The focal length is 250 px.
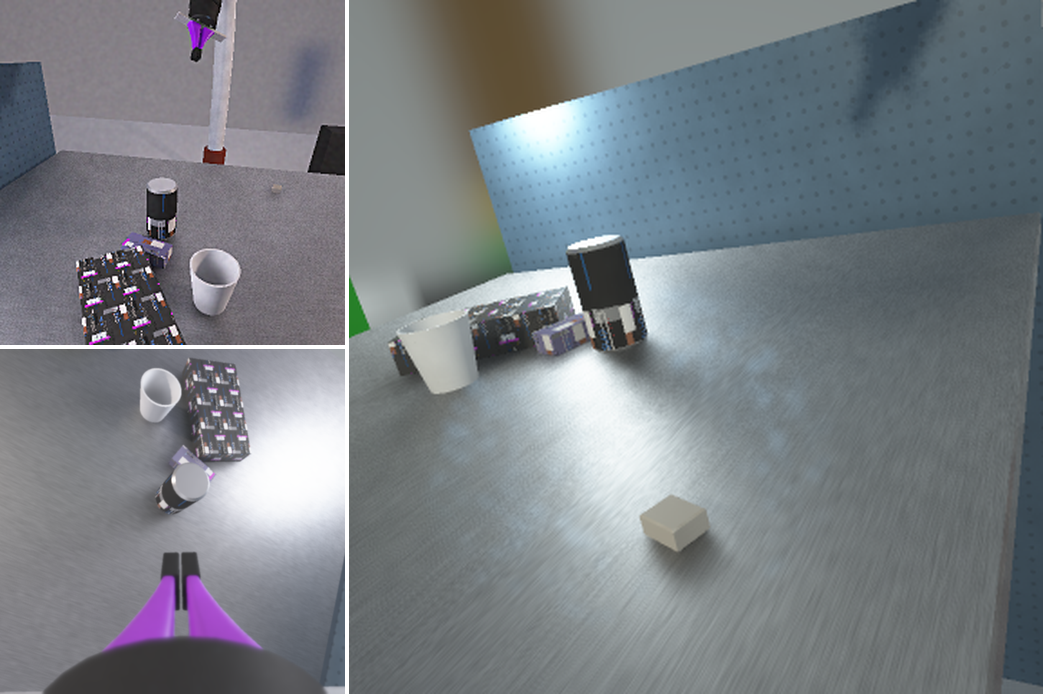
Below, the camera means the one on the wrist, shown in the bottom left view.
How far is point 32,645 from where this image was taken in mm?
411

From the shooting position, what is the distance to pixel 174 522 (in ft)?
1.691

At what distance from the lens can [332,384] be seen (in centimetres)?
72.9

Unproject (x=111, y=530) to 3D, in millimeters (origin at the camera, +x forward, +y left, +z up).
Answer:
(476, 114, -17)

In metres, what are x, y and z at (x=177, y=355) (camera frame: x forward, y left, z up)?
(0.583, -0.011, 0.385)

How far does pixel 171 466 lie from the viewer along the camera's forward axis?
534mm

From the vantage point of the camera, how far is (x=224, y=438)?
0.529 m

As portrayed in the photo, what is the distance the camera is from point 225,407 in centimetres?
54.3

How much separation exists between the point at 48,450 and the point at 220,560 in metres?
0.398

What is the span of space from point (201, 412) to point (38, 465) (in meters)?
0.333

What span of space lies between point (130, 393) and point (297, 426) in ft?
1.448

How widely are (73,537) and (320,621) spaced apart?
58.1 centimetres

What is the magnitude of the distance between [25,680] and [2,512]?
27.3 centimetres

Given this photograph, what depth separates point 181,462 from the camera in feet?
1.681

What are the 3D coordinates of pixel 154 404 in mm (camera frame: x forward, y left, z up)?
(462, 32, 215)

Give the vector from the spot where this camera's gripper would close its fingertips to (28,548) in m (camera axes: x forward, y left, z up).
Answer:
(0.299, 0.247, -0.021)

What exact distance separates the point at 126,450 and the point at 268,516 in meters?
0.354

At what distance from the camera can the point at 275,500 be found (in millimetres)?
600

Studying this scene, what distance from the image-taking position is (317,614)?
58.4cm
